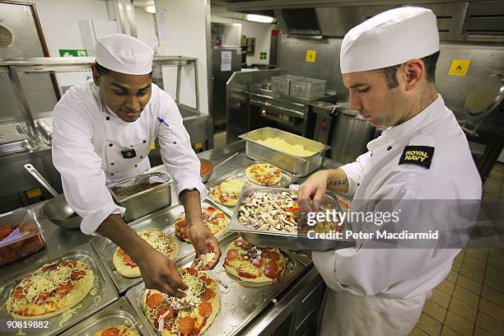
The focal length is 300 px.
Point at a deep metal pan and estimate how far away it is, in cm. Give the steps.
Position in the image: (283, 156)
Edge pixels: (240, 137), (321, 161)
Size in pixels = sqrt((321 - 240)^2 + (161 - 137)^2) = 84 px
Real size: about 41.5 cm
Depth = focal length * real size / size in pixels = 300 * 41.5 / 84 = 148.2 cm
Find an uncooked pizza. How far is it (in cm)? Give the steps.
Position in the image: (50, 290)
Edge pixels: (7, 310), (92, 271)
Size in pixels = sqrt((92 - 7)^2 + (310 - 271)^2) = 94 px
Real size: about 25.2 cm
Depth = focal length * real size / size in pixels = 300 * 25.2 / 94 = 80.4 cm
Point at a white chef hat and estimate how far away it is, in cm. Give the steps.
Position in the image: (389, 39)
Edge pixels: (339, 57), (436, 24)
Size in pixels = sqrt((436 - 339)^2 + (57 - 24)^2) = 102 px
Real size: about 24.5 cm
Depth = focal length * real size / size in pixels = 300 * 24.5 / 102 = 72.1 cm
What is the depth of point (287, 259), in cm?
97.1
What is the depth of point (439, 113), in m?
0.73
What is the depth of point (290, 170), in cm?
143.3
